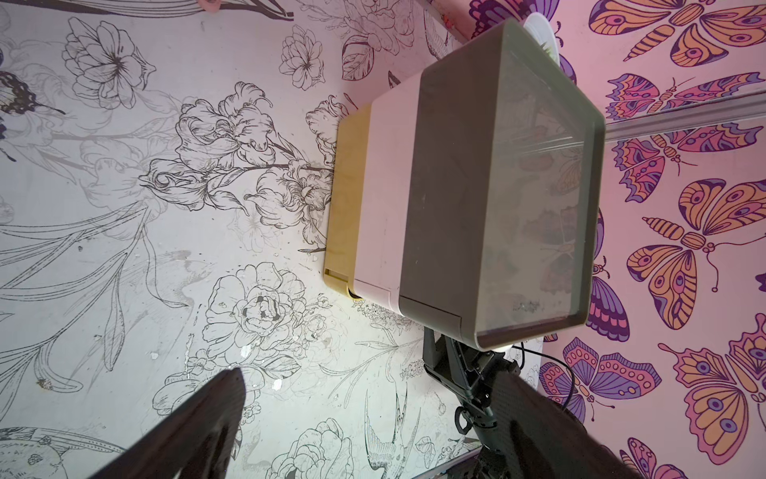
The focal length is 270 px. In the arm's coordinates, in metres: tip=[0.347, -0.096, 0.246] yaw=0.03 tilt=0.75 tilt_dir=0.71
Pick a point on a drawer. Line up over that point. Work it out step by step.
Drawer: pixel (488, 186)
Going straight down, the gripper lands at: (242, 281)
Offset right in the image ≈ 0.106 m
Offset up in the image ≈ 0.077 m
Image right, in the arm's axes = (cos(yaw), sin(yaw)) = (cos(0.03), sin(0.03)) = (1.000, 0.030)
Image up, in the arm's axes = (-sin(yaw), cos(yaw)) = (-0.030, 1.000)
Move = offset right × image right + offset up × image up = 0.106 × (1.000, 0.030) + 0.077 × (-0.030, 1.000) = (0.104, 0.080) m
Goal = tip + move = (0.347, -0.096) + (0.104, 0.080) = (0.451, -0.016) m
Length of the move = √(0.104² + 0.080²) = 0.131 m
Lined up already (within 0.02 m)? 0.131 ≥ 0.02, so no
